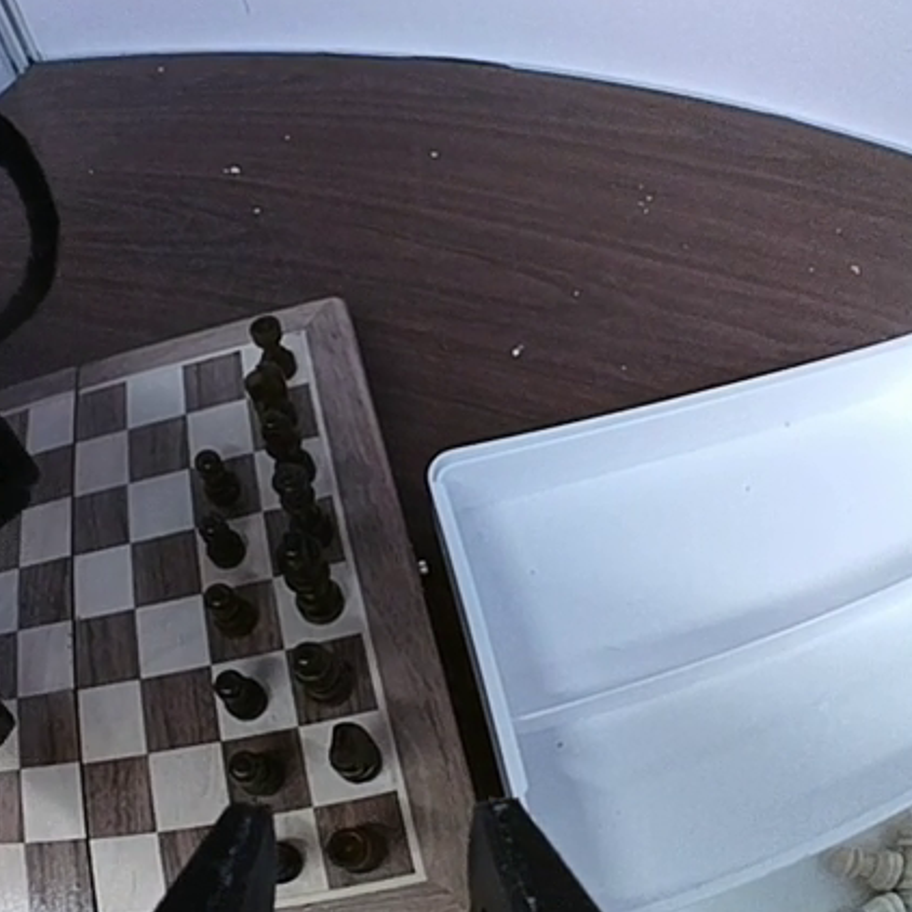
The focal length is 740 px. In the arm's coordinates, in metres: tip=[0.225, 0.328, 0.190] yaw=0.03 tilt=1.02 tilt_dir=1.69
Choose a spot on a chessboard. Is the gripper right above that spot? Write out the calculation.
Chessboard: at (31, 854)
Spot straight below the gripper: (445, 863)
Gap right in the picture ≈ -0.157 m
Gap up in the picture ≈ -0.004 m
Picture right, in the arm's axes = (cos(yaw), sin(yaw)) = (cos(0.03), sin(0.03)) = (1.000, 0.030)
Picture up, in the arm's axes = (-sin(yaw), cos(yaw)) = (-0.030, 1.000)
Move = gap right * picture right + gap up * picture up = -0.157 * (1.000, 0.030) + (-0.004) * (-0.030, 1.000) = (-0.157, -0.009) m
Goal = tip + move = (0.225, 0.328) + (-0.157, -0.009) = (0.068, 0.319) m
Length of the move = sqrt((-0.157)^2 + (-0.009)^2) = 0.157 m
Lined up (within 0.02 m)? 0.157 >= 0.02, so no
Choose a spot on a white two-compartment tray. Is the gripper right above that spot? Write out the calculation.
White two-compartment tray: at (750, 601)
Spot straight below the gripper: (445, 863)
Gap right in the picture ≈ 0.132 m
Gap up in the picture ≈ 0.091 m
Picture right, in the arm's axes = (cos(yaw), sin(yaw)) = (cos(0.03), sin(0.03)) = (1.000, 0.030)
Picture up, in the arm's axes = (-sin(yaw), cos(yaw)) = (-0.030, 1.000)
Move = gap right * picture right + gap up * picture up = 0.132 * (1.000, 0.030) + 0.091 * (-0.030, 1.000) = (0.129, 0.095) m
Goal = tip + move = (0.225, 0.328) + (0.129, 0.095) = (0.354, 0.423) m
Length of the move = sqrt(0.129^2 + 0.095^2) = 0.160 m
Lined up (within 0.02 m)? 0.160 >= 0.02, so no
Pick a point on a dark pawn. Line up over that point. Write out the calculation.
Dark pawn: at (247, 699)
Spot straight below the gripper: (445, 863)
Gap right in the picture ≈ -0.067 m
Gap up in the picture ≈ 0.060 m
Picture right, in the arm's axes = (cos(yaw), sin(yaw)) = (cos(0.03), sin(0.03)) = (1.000, 0.030)
Picture up, in the arm's axes = (-sin(yaw), cos(yaw)) = (-0.030, 1.000)
Move = gap right * picture right + gap up * picture up = -0.067 * (1.000, 0.030) + 0.060 * (-0.030, 1.000) = (-0.069, 0.058) m
Goal = tip + move = (0.225, 0.328) + (-0.069, 0.058) = (0.156, 0.386) m
Length of the move = sqrt((-0.069)^2 + 0.058^2) = 0.090 m
Lined up before the move (within 0.02 m)? 0.090 >= 0.02, so no
